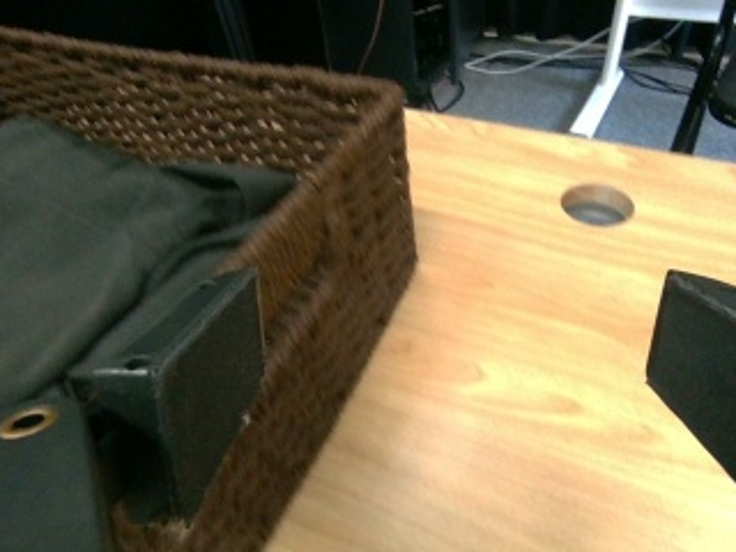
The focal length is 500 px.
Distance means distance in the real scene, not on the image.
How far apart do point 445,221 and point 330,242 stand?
0.530ft

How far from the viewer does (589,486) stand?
0.687 feet

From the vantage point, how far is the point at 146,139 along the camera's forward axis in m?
0.366

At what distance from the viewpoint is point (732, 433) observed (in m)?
0.073

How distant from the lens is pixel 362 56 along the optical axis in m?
1.485

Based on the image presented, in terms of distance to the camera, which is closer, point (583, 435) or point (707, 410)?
point (707, 410)

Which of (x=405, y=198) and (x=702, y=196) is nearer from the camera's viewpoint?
(x=405, y=198)

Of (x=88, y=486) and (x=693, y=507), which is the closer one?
(x=88, y=486)

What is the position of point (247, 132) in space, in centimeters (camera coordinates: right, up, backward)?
(-7.2, 8.7, -30.8)

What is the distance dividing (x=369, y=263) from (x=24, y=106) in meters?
0.342

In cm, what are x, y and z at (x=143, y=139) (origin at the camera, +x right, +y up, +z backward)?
(-15.8, 9.7, -36.6)

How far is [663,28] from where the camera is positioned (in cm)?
173.3

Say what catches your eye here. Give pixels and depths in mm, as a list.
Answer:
- table (562, 380): 247 mm

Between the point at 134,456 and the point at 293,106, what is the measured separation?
23.6cm

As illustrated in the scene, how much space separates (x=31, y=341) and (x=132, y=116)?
0.576ft

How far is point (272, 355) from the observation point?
0.638 feet

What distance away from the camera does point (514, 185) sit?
1.204 feet

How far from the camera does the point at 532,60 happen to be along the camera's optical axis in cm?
189.5
